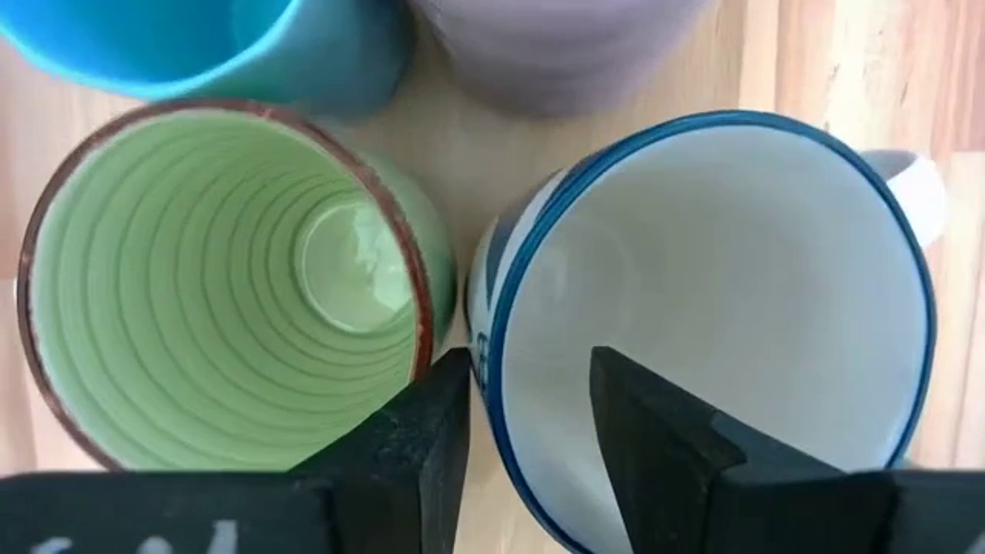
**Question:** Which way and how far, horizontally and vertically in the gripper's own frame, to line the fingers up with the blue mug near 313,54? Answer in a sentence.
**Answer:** Move 0.054 m left and 0.065 m up.

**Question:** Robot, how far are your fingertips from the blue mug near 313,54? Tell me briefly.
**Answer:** Approximately 0.093 m.

